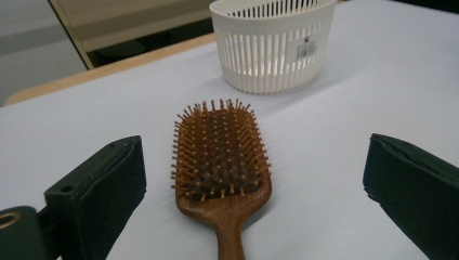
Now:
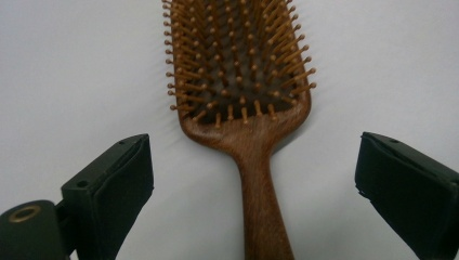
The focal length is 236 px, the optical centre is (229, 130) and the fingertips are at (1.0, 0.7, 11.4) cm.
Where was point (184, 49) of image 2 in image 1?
[185, 150]
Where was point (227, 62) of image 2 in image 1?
[213, 159]
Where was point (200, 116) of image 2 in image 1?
[191, 193]
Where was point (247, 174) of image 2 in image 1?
[222, 238]
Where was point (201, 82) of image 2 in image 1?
[194, 170]
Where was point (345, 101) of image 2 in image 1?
[299, 189]
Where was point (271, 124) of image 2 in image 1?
[241, 201]
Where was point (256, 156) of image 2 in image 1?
[229, 224]
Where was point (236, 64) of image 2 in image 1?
[218, 158]
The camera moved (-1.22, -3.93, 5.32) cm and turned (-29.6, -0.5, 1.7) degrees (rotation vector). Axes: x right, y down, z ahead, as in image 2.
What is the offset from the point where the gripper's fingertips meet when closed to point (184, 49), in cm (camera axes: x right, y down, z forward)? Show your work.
Match in image 1: (185, 150)
Lens distortion: small
With the camera's turn undone = (185, 150) rotated by (29.6, 0.5, -1.7) degrees = (182, 23)
Parallax in y = 23 - 49 = -26 px
Pixels from centre = 23 - 130 = -107 px
Depth = (focal length * move down - pixels from centre * move ahead) / parallax = (236 * (-3.93) - (-107) * 5.32) / (-26) = (-927.48 - (-569.24)) / (-26) = -358.24 / (-26) = 13.8 cm
Right of the camera = (x - centre x) * depth / focal length = (184 - 229) * 13.8 / 236 = -2.6 cm
Down from the camera = (y - centre y) * depth / focal length = (49 - 130) * 13.8 / 236 = -4.7 cm
Offset = (right, down, depth) - fingertips = (-2.6, -4.7, 13.8) - (1.0, 0.7, 11.4) = (-3.6, -5.4, 2.4) cm
Is that point where the fingertips would close? no
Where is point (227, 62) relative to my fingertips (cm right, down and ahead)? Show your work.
Match in image 1: (213, 159)
Lens distortion: small
With the camera's turn undone = (213, 159) rotated by (29.6, 0.5, -1.7) degrees = (213, 32)
Parallax in y = 32 - 62 = -30 px
Pixels from centre = 32 - 130 = -98 px
Depth = (focal length * move down - pixels from centre * move ahead) / parallax = (236 * (-3.93) - (-98) * 5.32) / (-30) = (-927.48 - (-521.36)) / (-30) = -406.12 / (-30) = 13.5 cm
Right of the camera = (x - centre x) * depth / focal length = (227 - 229) * 13.5 / 236 = -0.1 cm
Down from the camera = (y - centre y) * depth / focal length = (62 - 130) * 13.5 / 236 = -3.9 cm
Offset = (right, down, depth) - fingertips = (-0.1, -3.9, 13.5) - (1.0, 0.7, 11.4) = (-1.1, -4.6, 2.1) cm
Is that point where the fingertips would close? no
